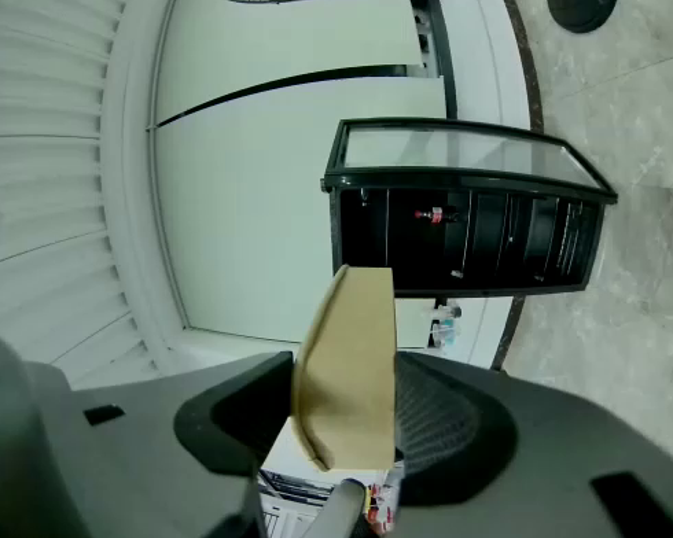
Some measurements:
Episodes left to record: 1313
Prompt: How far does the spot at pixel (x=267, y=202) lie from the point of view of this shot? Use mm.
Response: Approximately 1189 millimeters

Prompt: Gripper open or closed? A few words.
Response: Closed around an object

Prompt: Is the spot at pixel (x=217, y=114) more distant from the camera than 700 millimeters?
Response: Yes

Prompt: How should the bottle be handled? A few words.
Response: Grip gently, keep it upright

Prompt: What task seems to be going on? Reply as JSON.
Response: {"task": "moving a held tan object near an open black fridge, possibly to put it inside"}

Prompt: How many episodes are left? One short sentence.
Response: There are 1313 episodes left to record.

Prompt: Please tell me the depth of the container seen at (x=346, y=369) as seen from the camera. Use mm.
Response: Approximately 97 millimeters

